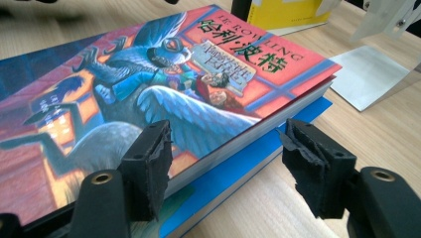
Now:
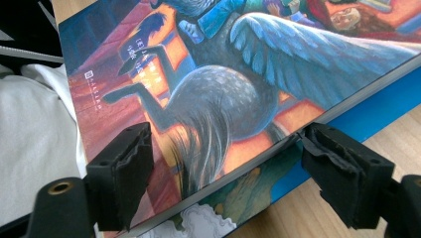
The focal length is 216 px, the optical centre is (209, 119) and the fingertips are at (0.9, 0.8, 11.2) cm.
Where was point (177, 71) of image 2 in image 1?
[86, 125]
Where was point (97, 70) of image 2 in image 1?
[0, 119]
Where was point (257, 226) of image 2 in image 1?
out of view
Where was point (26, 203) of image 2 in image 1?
out of view
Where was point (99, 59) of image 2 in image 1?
[5, 109]
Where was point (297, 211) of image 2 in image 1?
out of view
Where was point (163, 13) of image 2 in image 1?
[82, 77]
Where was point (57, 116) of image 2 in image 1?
out of view
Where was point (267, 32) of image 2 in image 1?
[166, 100]
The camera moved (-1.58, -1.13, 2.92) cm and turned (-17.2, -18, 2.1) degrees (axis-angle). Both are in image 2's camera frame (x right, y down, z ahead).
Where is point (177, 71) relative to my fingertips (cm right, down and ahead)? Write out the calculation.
In image 1: (86, 125)
Lens distortion: small
With the camera's turn undone = (86, 125) rotated by (17.2, 18, -2.1) degrees = (161, 64)
Shift in x = 161 - 177 = -16 px
Pixels from centre = 161 - 209 = -48 px
Depth = (focal length * move right - pixels from centre * move ahead) / shift = (216 * (-1.58) - (-48) * 2.92) / (-16) = (-341.28 - (-140.16)) / (-16) = -201.12 / (-16) = 12.6 cm
Right of the camera = (x - centre x) * depth / focal length = (177 - 209) * 12.6 / 216 = -1.9 cm
Down from the camera = (y - centre y) * depth / focal length = (71 - 119) * 12.6 / 216 = -2.8 cm
From the fingertips = (right, down, depth) - fingertips = (-1.9, -2.8, 12.6) - (0.9, 0.8, 11.2) = (-2.8, -3.6, 1.4) cm
If I closed now, would that point be between the fingertips? no
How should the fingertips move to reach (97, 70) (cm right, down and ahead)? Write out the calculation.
In image 1: (0, 119)
Lens distortion: small
With the camera's turn undone = (0, 119) rotated by (17.2, 18, -2.1) degrees = (98, 64)
Shift in y = 64 - 70 = -6 px, too small to triangulate
Depth by eye ≈ 13.3 cm
Right of the camera = (x - centre x) * depth / focal length = (97 - 209) * 13.3 / 216 = -6.9 cm
Down from the camera = (y - centre y) * depth / focal length = (70 - 119) * 13.3 / 216 = -3.0 cm
From the fingertips = (right, down, depth) - fingertips = (-6.9, -3.0, 13.3) - (0.9, 0.8, 11.2) = (-7.8, -3.8, 2.1) cm
If I closed now, would that point be between the fingertips? no
